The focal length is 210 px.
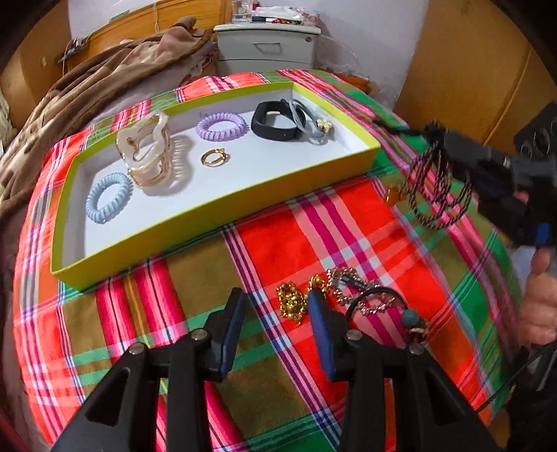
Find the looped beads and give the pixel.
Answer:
(435, 195)

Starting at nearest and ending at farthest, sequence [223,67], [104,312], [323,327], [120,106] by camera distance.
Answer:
[323,327] → [104,312] → [120,106] → [223,67]

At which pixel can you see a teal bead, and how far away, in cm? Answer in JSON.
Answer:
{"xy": [409, 318], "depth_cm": 11.2}

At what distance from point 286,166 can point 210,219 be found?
8.7cm

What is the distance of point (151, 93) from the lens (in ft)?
1.306

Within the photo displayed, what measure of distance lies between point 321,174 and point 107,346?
197 millimetres

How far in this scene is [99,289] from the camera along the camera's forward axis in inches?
4.48

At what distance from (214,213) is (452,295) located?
0.198m

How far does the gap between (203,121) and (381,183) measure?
0.640 feet

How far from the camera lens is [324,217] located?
15.6 centimetres

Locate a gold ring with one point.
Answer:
[214,157]

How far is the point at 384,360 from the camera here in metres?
0.066

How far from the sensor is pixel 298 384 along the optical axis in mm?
100

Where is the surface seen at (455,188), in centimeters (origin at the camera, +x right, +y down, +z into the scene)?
(23.0, -6.4, 19.6)

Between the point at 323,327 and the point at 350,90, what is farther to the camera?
the point at 350,90

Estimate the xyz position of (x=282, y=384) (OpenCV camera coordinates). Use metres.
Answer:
(0.004, 0.082, 0.101)

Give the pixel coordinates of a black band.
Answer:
(275,120)

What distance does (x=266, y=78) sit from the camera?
0.280m

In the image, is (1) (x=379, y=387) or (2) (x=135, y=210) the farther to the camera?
(2) (x=135, y=210)

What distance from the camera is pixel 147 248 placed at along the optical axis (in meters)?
0.120

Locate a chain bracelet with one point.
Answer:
[372,309]

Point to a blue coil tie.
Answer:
[109, 196]

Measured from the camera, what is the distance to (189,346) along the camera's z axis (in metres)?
0.069
